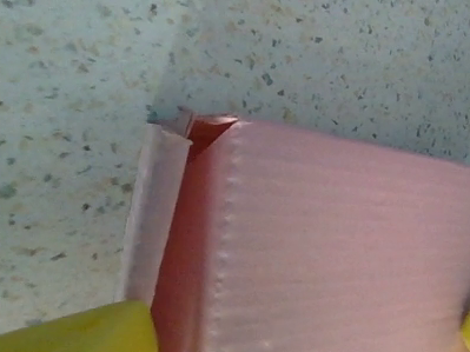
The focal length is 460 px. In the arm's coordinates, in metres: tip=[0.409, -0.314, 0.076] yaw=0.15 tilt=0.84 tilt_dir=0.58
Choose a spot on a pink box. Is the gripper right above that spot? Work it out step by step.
Pink box: at (311, 274)
Spot straight below the gripper: (239, 289)
Error right in the image ≈ 0.023 m
Error up in the image ≈ -0.002 m
Image right, in the arm's axes = (cos(yaw), sin(yaw)) = (cos(0.15), sin(0.15)) = (0.989, 0.149)
Image up, in the arm's axes = (-sin(yaw), cos(yaw)) = (-0.149, 0.989)
Move = error right × image right + error up × image up = 0.023 × (0.989, 0.149) + (-0.002) × (-0.149, 0.989) = (0.023, 0.001) m
Target = tip + move = (0.409, -0.314) + (0.023, 0.001) = (0.432, -0.313) m
Distance to move = √(0.023² + 0.001²) = 0.023 m
Lined up (within 0.02 m)? 0.023 ≥ 0.02, so no
